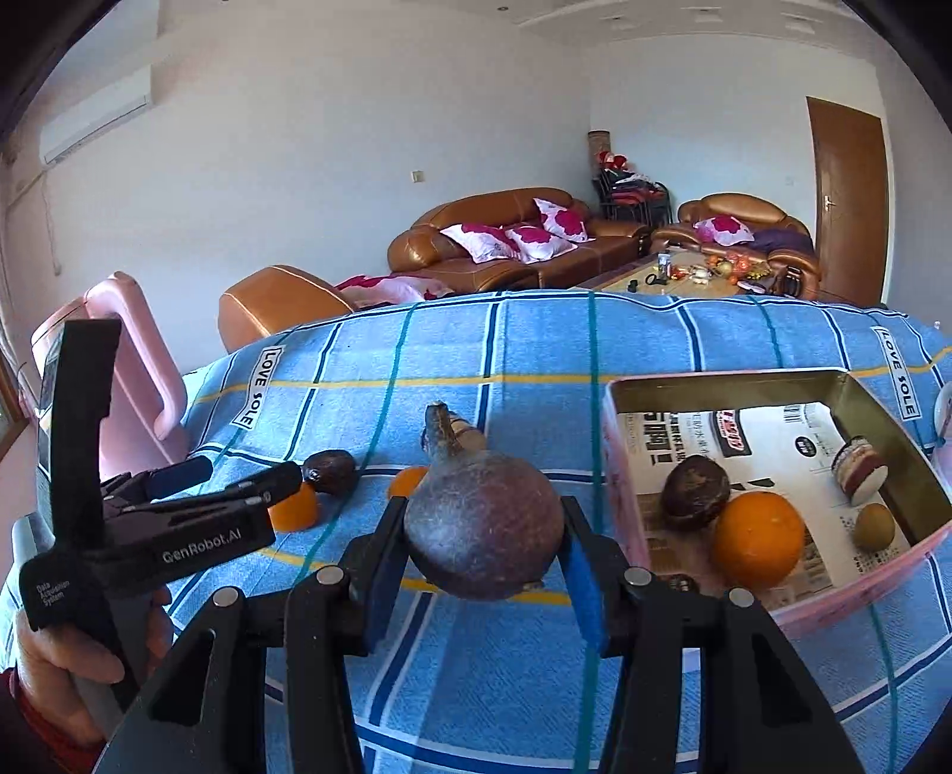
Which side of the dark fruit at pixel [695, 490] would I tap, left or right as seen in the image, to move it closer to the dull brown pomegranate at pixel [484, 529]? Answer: right
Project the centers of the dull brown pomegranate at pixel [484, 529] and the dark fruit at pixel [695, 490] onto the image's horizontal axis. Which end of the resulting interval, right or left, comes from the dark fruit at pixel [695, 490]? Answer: right
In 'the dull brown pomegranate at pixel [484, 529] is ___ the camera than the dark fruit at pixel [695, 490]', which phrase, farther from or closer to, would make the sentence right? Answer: closer to
